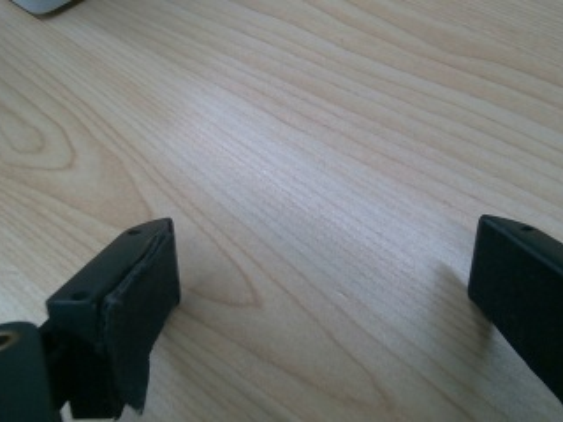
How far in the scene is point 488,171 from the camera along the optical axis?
11.8 centimetres

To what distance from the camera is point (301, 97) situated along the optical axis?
0.135 metres

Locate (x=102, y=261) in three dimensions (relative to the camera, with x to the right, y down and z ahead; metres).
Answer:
(-0.032, 0.009, 0.069)

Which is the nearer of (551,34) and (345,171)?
(345,171)

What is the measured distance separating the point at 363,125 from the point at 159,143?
0.068m

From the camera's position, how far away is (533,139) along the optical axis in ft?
0.404

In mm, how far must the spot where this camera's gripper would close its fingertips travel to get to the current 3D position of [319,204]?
8

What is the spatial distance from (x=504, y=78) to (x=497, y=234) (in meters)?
0.089

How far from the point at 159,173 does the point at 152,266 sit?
0.178 feet

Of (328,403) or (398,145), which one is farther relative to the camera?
(398,145)

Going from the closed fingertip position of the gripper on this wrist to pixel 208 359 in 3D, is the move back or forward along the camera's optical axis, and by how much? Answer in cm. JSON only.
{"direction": "back", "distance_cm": 1.9}

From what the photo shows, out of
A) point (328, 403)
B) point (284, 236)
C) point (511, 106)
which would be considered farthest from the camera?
point (511, 106)

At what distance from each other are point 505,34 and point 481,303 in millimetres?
117

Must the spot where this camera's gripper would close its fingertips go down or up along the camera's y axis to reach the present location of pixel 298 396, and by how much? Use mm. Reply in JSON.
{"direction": "down", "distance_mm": 37}

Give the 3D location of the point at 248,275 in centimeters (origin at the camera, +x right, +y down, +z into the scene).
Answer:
(-0.9, 1.7, 10.4)

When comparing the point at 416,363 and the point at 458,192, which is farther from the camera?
the point at 458,192

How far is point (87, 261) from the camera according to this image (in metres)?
0.107

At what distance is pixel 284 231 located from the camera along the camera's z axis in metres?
0.110

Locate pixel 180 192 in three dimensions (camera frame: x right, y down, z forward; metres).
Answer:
(-0.031, -0.006, 0.117)

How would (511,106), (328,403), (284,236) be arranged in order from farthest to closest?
1. (511,106)
2. (284,236)
3. (328,403)

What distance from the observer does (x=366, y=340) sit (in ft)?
0.310

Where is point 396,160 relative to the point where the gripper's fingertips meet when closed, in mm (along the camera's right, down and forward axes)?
(24, -22, 8)

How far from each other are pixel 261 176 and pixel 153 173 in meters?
0.034

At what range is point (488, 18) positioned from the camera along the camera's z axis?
15.4cm

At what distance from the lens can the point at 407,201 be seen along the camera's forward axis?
0.113 metres

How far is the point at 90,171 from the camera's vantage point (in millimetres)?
122
